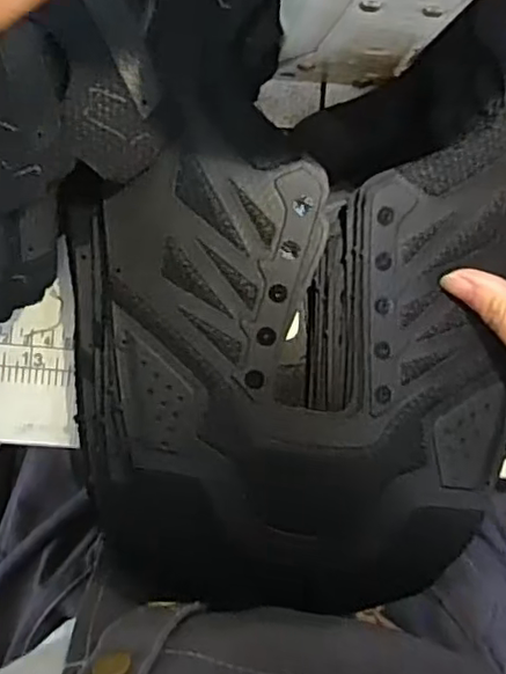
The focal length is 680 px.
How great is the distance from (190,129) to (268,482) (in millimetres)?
160

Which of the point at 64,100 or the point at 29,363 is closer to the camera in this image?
the point at 64,100

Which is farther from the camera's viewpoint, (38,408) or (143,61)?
(38,408)

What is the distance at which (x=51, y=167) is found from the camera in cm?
26.0

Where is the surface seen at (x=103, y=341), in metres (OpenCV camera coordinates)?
(-0.068, 0.002, 0.302)

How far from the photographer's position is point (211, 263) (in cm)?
29.8

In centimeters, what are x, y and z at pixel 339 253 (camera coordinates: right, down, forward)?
(3.9, -3.8, 31.2)

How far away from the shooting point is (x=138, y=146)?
284 millimetres

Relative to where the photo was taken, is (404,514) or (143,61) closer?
(143,61)

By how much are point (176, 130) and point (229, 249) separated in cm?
5.7

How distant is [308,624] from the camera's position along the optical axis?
331 millimetres

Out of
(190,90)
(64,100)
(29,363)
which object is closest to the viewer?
(64,100)

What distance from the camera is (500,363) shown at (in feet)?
1.043

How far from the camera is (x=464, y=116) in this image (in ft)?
0.985

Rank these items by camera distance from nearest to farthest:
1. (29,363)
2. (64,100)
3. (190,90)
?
(64,100)
(190,90)
(29,363)

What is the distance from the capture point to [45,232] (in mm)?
282

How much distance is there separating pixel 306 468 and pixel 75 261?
14.1cm

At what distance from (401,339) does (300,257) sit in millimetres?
59

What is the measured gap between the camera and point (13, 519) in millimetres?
478

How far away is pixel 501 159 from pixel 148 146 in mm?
156

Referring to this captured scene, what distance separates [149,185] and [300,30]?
0.293 feet

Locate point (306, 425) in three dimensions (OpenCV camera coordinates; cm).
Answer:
(2.3, 3.9, 30.4)

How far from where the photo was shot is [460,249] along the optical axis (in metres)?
0.313
